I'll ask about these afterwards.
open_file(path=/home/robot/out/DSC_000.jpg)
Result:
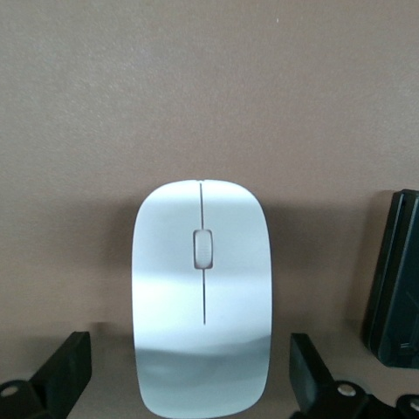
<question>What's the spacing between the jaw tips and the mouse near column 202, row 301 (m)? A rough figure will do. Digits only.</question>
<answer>0.04</answer>
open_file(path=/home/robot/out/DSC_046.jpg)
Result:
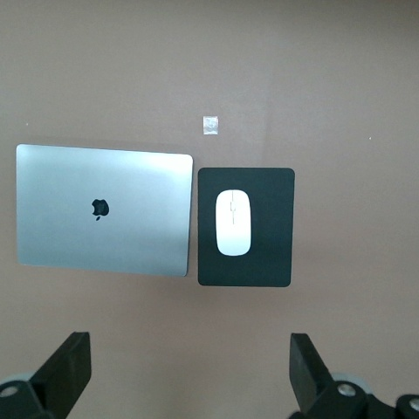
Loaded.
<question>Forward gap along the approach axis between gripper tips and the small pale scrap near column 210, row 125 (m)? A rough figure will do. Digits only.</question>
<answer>0.42</answer>
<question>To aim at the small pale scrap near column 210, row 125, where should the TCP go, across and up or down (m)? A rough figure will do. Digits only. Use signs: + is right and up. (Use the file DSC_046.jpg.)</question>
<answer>[0.01, 0.17]</answer>
